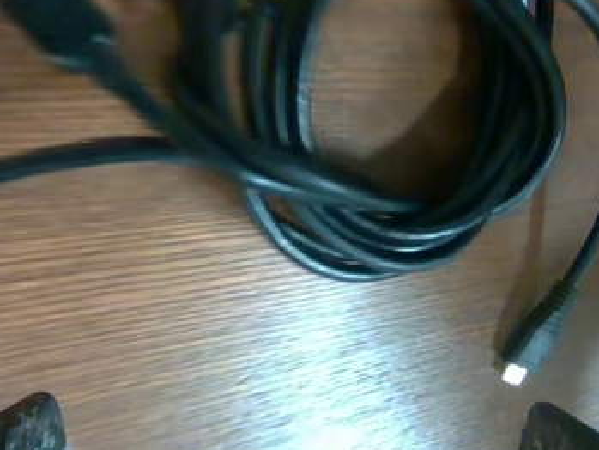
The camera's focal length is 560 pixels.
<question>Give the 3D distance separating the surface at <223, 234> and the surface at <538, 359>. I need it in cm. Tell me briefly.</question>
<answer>Close to 14.3 cm.</answer>
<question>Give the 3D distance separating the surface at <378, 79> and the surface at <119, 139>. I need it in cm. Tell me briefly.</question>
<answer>Close to 8.2 cm.</answer>
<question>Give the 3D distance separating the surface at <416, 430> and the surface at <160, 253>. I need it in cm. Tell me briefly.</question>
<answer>Close to 12.2 cm.</answer>
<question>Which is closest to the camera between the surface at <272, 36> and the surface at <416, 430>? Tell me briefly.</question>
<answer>The surface at <272, 36> is the nearer one.</answer>
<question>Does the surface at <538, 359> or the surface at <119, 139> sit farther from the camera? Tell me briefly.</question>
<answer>The surface at <538, 359>, by depth.</answer>
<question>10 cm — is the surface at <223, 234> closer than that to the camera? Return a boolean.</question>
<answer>False</answer>
